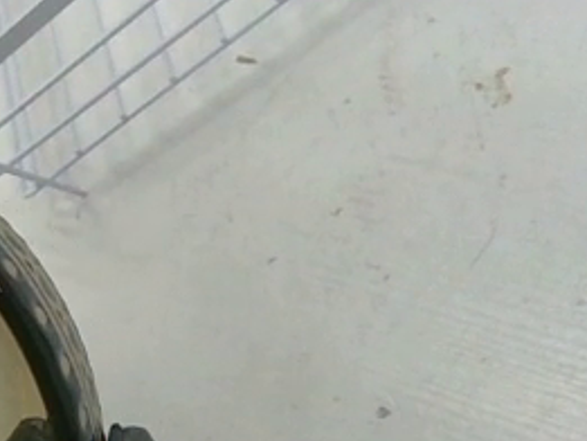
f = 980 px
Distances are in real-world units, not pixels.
Input: Any idea how far pixel (565, 115) is from pixel (390, 300)?
Output: That's roughly 0.088 m.
Input: what is distance of pixel (347, 176) to the camera
Output: The camera is 0.410 m from pixel (347, 176).
Input: Looking at this photo, what's the depth of pixel (331, 232)?
Output: Its depth is about 0.404 m.
Input: Give the depth of pixel (127, 284) relative to the camera.
Output: 0.457 m or so.
Input: Estimate depth: pixel (360, 223).
Output: The camera is 0.399 m from pixel (360, 223).
